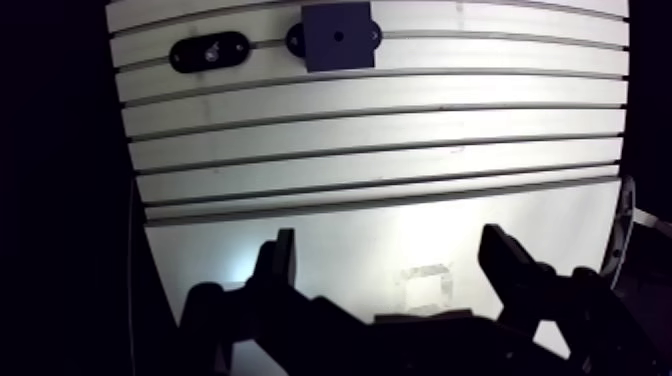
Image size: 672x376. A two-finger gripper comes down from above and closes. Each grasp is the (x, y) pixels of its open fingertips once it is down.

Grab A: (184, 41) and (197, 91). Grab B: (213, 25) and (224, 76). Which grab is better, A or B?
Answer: B

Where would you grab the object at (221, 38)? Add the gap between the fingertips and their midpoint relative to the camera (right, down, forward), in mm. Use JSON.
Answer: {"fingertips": [[204, 21], [212, 84]], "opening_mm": 82, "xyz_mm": [-143, -175, 447]}

